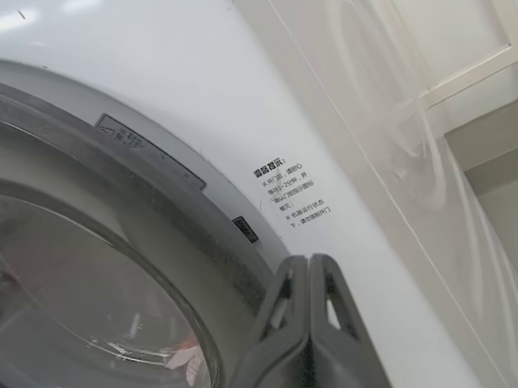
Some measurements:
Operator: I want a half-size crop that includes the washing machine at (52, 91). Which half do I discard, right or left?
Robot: right
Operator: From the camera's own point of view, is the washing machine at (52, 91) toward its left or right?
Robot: left
